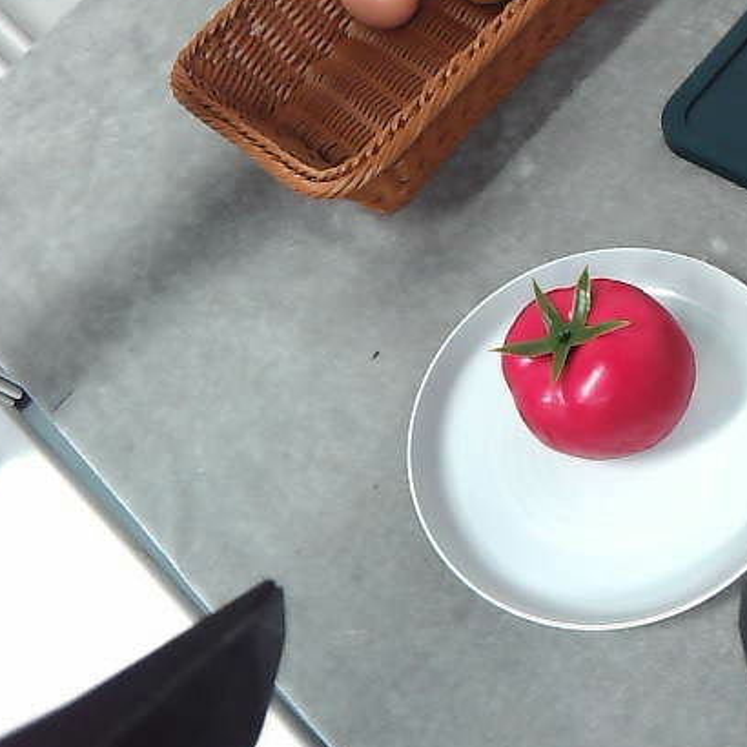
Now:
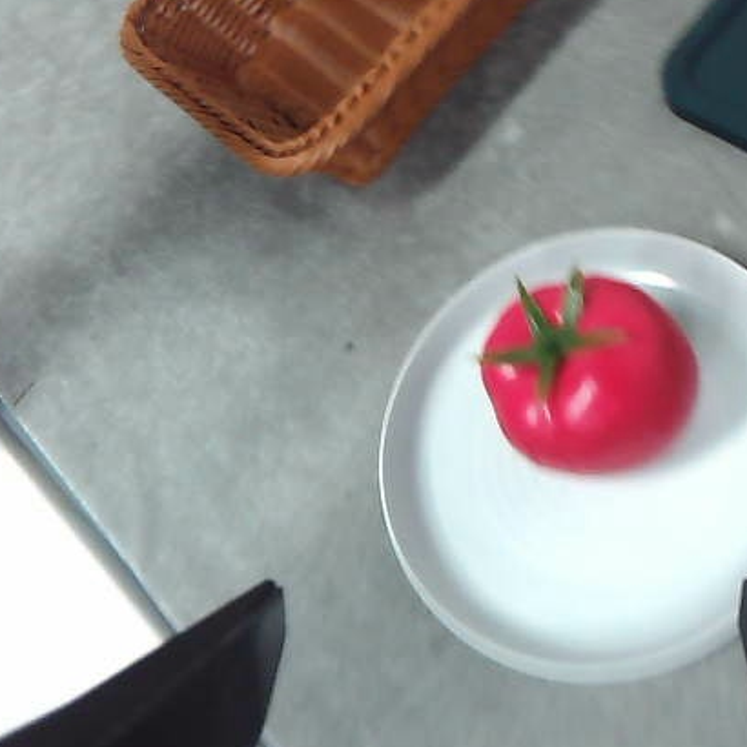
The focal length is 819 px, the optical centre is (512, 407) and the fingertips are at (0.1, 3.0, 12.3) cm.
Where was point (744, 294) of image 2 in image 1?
[737, 301]
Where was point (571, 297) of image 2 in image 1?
[580, 295]
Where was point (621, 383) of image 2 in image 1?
[629, 366]
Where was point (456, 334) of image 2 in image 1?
[475, 341]
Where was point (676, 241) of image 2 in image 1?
[675, 257]
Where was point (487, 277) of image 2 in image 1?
[504, 291]
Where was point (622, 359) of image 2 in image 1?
[627, 347]
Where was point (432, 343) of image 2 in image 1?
[454, 349]
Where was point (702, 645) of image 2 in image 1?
[704, 604]
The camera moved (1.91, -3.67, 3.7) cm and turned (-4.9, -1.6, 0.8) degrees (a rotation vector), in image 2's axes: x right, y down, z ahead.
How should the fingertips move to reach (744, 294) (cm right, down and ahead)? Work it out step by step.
In image 1: (737, 301)
Lens distortion: small
Corrected for the turn = (737, 301) rotated by (4.9, 1.6, -0.8) degrees = (763, 224)
Shift in y = 224 - 294 = -70 px
Pixels from centre = 224 - 407 = -183 px
Depth = (focal length * move down - pixels from centre * move ahead) / shift = (819 * (-3.67) - (-183) * 3.7) / (-70) = (-3005.73 - (-677.1)) / (-70) = -2328.63 / (-70) = 33.3 cm
Right of the camera = (x - centre x) * depth / focal length = (744 - 512) * 33.3 / 819 = 9.4 cm
Down from the camera = (y - centre y) * depth / focal length = (294 - 407) * 33.3 / 819 = -4.6 cm
From the fingertips = (right, down, depth) - fingertips = (9.4, -4.6, 33.3) - (0.1, 3.0, 12.3) = (9.3, -7.6, 21.0) cm
Between the fingers? no
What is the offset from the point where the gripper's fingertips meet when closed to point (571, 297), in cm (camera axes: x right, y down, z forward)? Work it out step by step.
In image 1: (580, 295)
Lens distortion: small
Corrected for the turn = (580, 295) rotated by (4.9, 1.6, -0.8) degrees = (602, 221)
Shift in y = 221 - 297 = -76 px
Pixels from centre = 221 - 407 = -186 px
Depth = (focal length * move down - pixels from centre * move ahead) / shift = (819 * (-3.67) - (-186) * 3.7) / (-76) = (-3005.73 - (-688.2)) / (-76) = -2317.53 / (-76) = 30.5 cm
Right of the camera = (x - centre x) * depth / focal length = (571 - 512) * 30.5 / 819 = 2.2 cm
Down from the camera = (y - centre y) * depth / focal length = (297 - 407) * 30.5 / 819 = -4.1 cm
From the fingertips = (right, down, depth) - fingertips = (2.2, -4.1, 30.5) - (0.1, 3.0, 12.3) = (2.1, -7.1, 18.2) cm
Between the fingers? no
